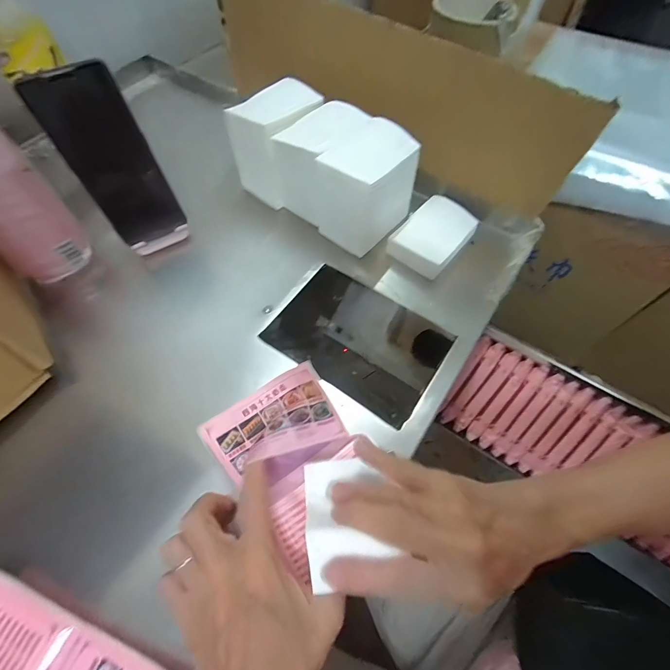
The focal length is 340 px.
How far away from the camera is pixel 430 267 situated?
38.2 centimetres

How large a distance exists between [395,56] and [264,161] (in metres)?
0.181

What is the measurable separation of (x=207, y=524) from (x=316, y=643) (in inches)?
3.86

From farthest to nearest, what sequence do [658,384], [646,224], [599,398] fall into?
[658,384]
[646,224]
[599,398]

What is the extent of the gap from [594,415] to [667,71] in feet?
1.661

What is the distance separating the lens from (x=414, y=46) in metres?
0.350

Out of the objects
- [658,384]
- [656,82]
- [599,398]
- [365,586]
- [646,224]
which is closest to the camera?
[365,586]

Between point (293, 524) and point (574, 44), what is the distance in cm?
83.0

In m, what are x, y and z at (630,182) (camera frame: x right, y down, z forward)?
(0.368, -0.189, 0.421)

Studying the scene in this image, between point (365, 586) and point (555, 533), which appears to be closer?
point (365, 586)

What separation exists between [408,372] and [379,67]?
387 millimetres

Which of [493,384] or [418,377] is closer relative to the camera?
[493,384]

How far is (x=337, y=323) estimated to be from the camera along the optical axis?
0.538 meters

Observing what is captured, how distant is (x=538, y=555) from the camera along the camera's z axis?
23.2 centimetres

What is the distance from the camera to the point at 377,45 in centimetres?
37.6

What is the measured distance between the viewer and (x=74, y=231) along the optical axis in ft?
1.248

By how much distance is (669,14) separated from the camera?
104.9 cm

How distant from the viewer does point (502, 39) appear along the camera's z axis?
388mm

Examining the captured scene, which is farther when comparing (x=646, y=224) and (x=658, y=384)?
(x=658, y=384)

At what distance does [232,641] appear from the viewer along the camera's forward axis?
0.195 m

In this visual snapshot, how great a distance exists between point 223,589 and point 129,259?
14.74 inches

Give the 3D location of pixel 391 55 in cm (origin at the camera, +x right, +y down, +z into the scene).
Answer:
(6.2, -30.7, 37.2)

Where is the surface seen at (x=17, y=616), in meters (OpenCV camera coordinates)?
(-0.214, 0.190, 0.228)
